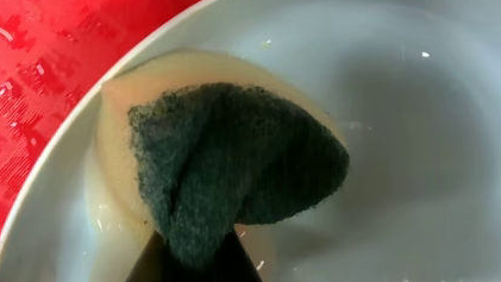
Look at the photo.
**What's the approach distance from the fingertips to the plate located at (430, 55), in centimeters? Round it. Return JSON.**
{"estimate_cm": 3}

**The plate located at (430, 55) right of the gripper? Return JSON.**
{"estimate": true}

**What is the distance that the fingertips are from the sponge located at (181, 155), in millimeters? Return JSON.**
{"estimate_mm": 26}

